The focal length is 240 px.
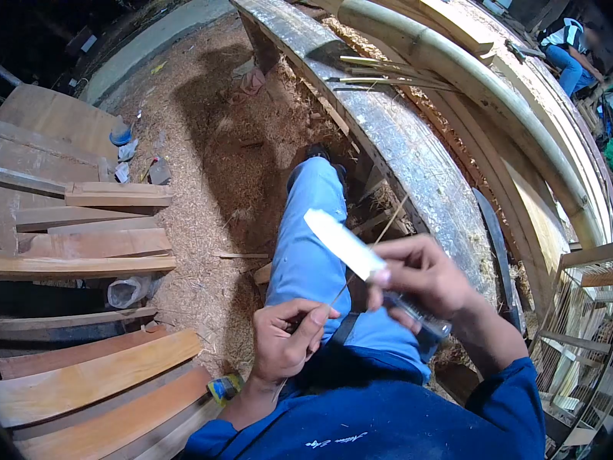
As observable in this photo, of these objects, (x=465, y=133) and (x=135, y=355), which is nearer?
(x=465, y=133)

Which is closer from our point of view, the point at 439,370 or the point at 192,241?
the point at 439,370

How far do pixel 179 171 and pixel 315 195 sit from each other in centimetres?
94.0

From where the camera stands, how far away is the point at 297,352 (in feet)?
0.732

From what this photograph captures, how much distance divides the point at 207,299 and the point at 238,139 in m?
0.763

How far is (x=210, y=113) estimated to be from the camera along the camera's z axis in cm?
114.2

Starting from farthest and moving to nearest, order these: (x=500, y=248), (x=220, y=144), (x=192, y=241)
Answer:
(x=220, y=144), (x=192, y=241), (x=500, y=248)

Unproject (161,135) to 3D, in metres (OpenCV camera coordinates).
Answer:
(-0.904, -0.592, 1.175)

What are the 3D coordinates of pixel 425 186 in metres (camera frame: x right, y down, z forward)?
(0.204, -0.075, 0.365)

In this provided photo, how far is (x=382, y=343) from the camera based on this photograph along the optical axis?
394 mm

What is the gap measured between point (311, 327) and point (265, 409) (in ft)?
0.589

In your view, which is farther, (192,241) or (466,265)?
(192,241)

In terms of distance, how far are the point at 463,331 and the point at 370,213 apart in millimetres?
624

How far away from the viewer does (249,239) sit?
3.084 feet

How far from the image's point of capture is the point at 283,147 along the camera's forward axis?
1032mm

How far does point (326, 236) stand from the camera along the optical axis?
218mm

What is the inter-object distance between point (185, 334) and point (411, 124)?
1.071m

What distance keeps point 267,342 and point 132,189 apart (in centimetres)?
110.0

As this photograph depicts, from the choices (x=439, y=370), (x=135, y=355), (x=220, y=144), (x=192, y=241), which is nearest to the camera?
(x=135, y=355)

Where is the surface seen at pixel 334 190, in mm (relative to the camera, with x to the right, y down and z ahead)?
(54, -77, 452)

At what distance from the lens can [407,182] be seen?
14.57 inches

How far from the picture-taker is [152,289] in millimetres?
917

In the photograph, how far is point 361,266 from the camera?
8.47 inches
